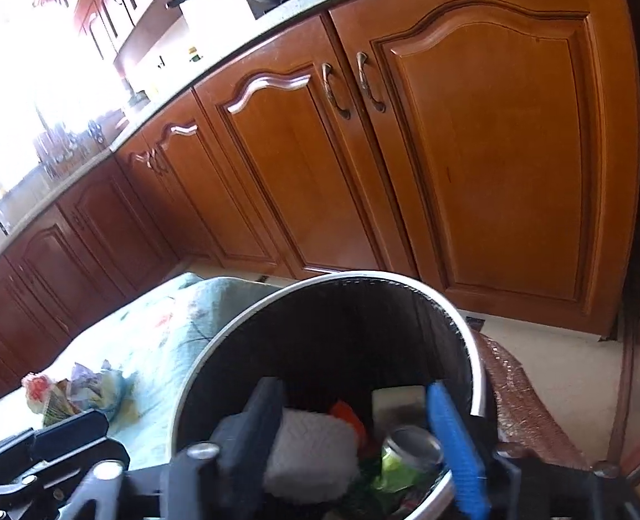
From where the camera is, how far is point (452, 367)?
0.724 ft

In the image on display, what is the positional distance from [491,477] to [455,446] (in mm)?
20

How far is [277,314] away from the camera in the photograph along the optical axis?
279 millimetres

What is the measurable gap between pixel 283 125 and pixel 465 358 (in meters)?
0.676

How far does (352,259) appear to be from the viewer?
904mm

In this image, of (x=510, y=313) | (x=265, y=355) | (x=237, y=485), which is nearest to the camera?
(x=237, y=485)

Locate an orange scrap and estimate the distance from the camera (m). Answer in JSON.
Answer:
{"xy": [347, 412], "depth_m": 0.256}

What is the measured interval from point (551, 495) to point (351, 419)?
21.4cm

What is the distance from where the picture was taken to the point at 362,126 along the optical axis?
23.95 inches

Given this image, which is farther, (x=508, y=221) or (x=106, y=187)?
(x=106, y=187)

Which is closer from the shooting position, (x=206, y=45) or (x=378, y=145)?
(x=378, y=145)

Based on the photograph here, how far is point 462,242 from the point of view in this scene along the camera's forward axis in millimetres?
659

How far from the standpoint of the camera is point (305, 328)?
28.4cm

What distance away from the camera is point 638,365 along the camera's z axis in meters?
0.429

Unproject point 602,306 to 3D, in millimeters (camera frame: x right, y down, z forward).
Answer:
(570, 79, 513)

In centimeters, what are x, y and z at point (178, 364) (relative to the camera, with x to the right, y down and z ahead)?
(-13.5, 9.5, 29.2)

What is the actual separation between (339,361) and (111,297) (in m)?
1.664

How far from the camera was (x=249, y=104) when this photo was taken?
73.5 cm
